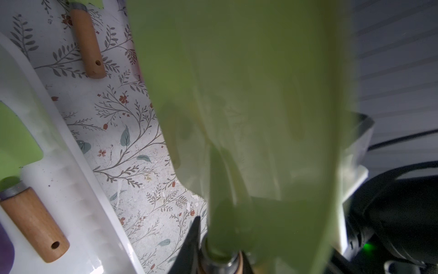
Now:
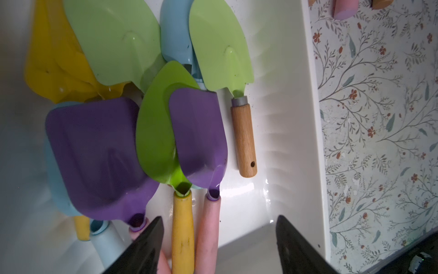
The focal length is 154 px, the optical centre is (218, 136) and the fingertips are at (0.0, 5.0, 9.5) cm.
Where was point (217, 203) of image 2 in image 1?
out of view
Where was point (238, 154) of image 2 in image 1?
[31, 243]
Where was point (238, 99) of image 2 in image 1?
[5, 191]
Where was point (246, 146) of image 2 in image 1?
[35, 233]
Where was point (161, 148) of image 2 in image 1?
out of view
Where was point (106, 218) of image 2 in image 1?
out of view
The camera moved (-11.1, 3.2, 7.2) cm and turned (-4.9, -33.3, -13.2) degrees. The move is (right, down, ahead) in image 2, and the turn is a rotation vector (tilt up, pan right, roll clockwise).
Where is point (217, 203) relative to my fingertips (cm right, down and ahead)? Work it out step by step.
In image 1: out of view, so can't triangulate
Depth by eye: about 15.0 cm
Right of the camera: about -0.2 cm
Down from the camera: about 6.1 cm
From the fingertips = (right, down, depth) - fingertips = (-0.2, 6.1, 15.0) - (0.0, 5.0, 9.5) = (-0.2, 1.1, 5.5) cm
Is that point where the fingertips would close? no
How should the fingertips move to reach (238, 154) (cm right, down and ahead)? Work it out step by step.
In image 1: (31, 243)
Lens distortion: small
Corrected for the turn = (31, 243) rotated by (4.9, 33.3, 13.2) degrees = (163, 172)
Parallax in x = 163 - 238 = -75 px
Pixels from centre = 163 - 218 = -55 px
Depth = (focal length * move right - pixels from centre * move ahead) / parallax = (154 * (-11.1) - (-55) * 7.2) / (-75) = (-1709.4 - (-396)) / (-75) = -1313.4 / (-75) = 17.5 cm
Right of the camera: about 2.2 cm
Down from the camera: about 1.9 cm
From the fingertips = (right, down, depth) - fingertips = (2.2, 1.9, 17.5) - (0.0, 5.0, 9.5) = (2.2, -3.1, 8.0) cm
Is that point where the fingertips would close? no
